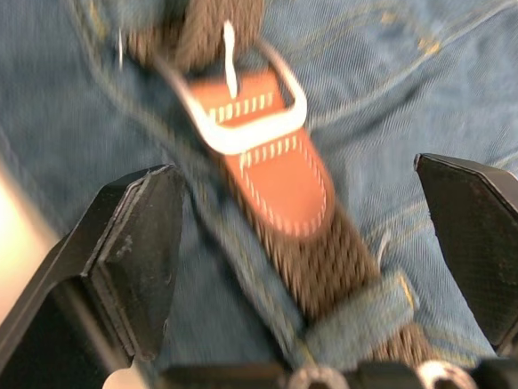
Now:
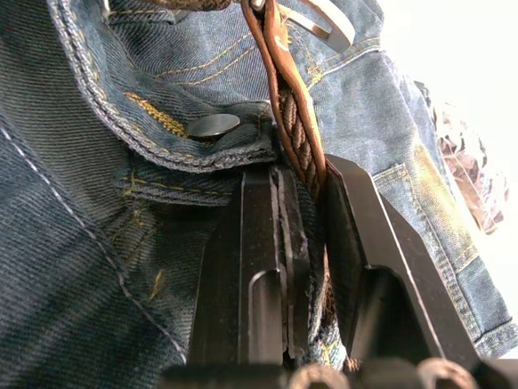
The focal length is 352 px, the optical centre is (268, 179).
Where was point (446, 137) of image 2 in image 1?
out of view
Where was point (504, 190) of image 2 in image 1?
out of view
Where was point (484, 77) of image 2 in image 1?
out of view
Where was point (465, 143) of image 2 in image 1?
out of view
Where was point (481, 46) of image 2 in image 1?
out of view
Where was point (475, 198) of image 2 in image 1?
out of view
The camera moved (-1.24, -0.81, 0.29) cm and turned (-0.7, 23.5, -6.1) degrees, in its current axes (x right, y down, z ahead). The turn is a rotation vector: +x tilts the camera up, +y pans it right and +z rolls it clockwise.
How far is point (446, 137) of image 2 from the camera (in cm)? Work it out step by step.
Same point in image 1: out of view, so can't triangulate
Depth ≈ 46.5 cm
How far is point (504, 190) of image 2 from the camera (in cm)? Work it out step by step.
Same point in image 1: out of view, so can't triangulate
Depth ≈ 50.8 cm
